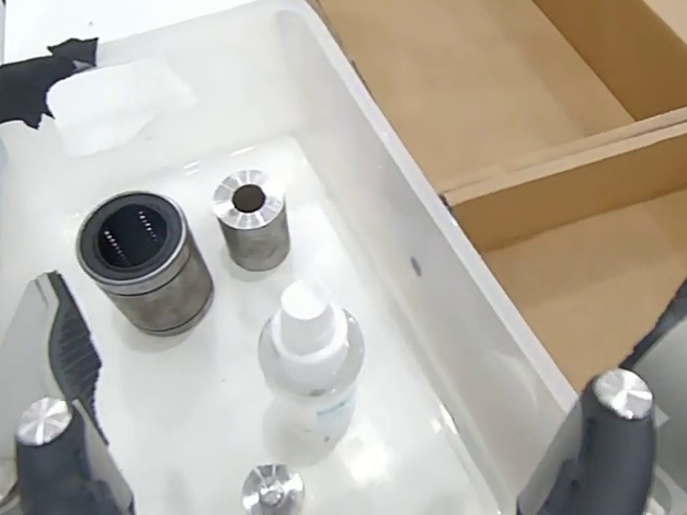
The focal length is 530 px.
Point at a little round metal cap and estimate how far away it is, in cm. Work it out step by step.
Position in the image: (273, 494)
Edges: (242, 495), (304, 495)
Size in pixels = 304 - 242 = 62 px
Actual size ≈ 2.5 cm
Depth = focal length * actual size / size in pixels = 530 * 2.5 / 62 = 21.4 cm
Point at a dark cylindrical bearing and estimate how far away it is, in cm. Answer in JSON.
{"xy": [146, 275], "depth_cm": 23.3}
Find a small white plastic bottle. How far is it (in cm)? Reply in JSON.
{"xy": [313, 362], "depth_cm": 17.1}
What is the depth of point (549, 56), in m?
0.41
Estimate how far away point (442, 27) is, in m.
0.42
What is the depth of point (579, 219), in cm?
33.1
